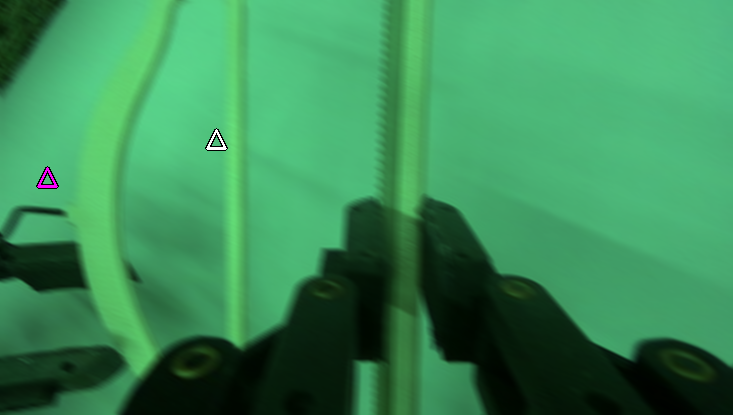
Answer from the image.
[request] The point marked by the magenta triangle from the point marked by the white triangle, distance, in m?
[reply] Best guess: 0.132m.
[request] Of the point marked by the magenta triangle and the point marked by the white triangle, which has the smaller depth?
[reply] The point marked by the white triangle sits closer.
